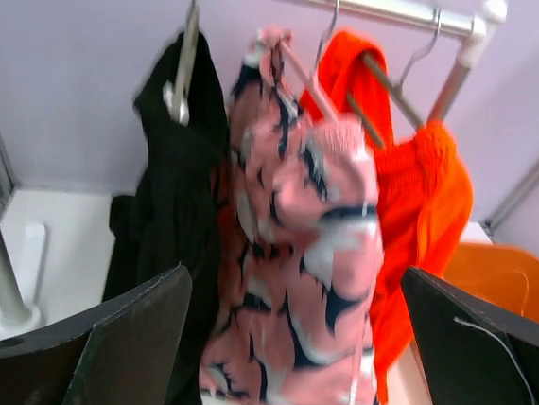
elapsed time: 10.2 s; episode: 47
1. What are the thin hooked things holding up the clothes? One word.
Hangers
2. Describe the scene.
Several garments hang on hangers from a white rail: a black one, a pink one with a dark blue and white pattern, and bright orange-red fabric. Behind them is a pale wall and a white surface. Two dark gripper fingers reach in from the bottom corners.
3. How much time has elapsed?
10.2 seconds have elapsed.
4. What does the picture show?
A gripper's view of black, patterned pink and orange-red clothes hanging on a white rail.
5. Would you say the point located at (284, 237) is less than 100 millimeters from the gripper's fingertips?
No.
